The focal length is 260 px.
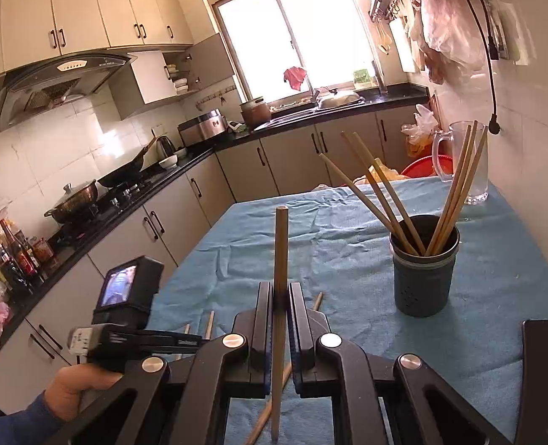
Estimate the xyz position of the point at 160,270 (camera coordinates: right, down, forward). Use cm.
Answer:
(-12.0, 5.0, 25.2)

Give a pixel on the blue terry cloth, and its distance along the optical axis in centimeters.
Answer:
(490, 268), 26.9 centimeters

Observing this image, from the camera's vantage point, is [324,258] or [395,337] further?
[324,258]

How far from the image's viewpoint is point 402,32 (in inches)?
42.08

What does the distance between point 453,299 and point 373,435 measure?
0.309 metres

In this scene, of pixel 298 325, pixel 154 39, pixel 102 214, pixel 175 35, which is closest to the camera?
pixel 298 325

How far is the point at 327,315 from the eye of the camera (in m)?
0.325

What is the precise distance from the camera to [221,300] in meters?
0.414

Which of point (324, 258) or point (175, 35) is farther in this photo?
point (175, 35)

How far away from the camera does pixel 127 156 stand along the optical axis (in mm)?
1641

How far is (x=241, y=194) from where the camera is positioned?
6.151 ft

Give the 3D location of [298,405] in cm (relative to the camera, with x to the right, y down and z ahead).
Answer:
(2.6, 19.4, 22.3)

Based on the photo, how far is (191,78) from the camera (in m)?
1.997

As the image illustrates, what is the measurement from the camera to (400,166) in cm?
139.7

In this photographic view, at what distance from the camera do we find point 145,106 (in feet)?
5.019

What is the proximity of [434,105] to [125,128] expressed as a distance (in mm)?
2029

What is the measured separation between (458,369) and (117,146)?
79.92 inches

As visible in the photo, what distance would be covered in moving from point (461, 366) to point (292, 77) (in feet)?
6.121
